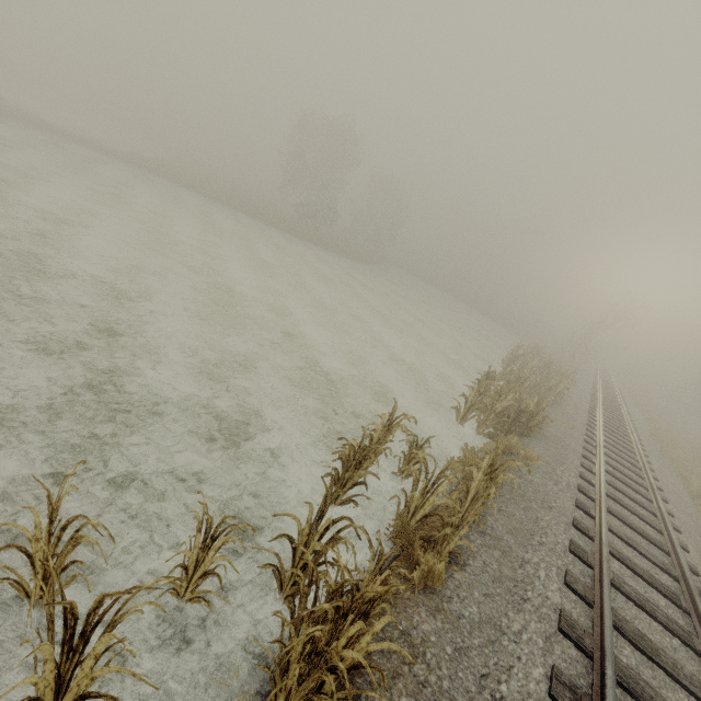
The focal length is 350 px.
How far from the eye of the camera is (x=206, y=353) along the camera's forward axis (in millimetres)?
8344

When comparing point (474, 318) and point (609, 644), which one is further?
point (474, 318)

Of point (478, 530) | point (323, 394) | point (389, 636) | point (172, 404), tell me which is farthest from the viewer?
point (323, 394)

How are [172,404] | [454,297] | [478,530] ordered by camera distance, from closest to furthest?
[478,530] → [172,404] → [454,297]

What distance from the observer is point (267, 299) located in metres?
14.0

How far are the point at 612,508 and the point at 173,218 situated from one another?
72.1ft

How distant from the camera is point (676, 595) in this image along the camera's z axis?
6.14 m

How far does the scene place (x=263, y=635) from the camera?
3.74 m

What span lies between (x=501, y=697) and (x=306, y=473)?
3805 millimetres

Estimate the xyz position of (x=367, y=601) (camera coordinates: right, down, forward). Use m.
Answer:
(0.19, 2.75, 3.84)

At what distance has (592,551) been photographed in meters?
6.30

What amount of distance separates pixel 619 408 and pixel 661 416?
43.7ft

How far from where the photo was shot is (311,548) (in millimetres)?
3607

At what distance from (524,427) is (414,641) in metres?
9.12

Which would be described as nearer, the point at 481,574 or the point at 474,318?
the point at 481,574

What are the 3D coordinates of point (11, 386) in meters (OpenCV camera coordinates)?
(-4.94, 0.52, 5.11)

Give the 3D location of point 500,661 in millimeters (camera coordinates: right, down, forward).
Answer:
(1603, 3329, 3758)

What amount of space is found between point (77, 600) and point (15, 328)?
519 cm

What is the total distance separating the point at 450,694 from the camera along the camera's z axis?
10.8 feet

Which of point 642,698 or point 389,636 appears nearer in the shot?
point 389,636

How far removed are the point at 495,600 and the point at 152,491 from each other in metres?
4.70

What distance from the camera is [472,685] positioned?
3.46 m
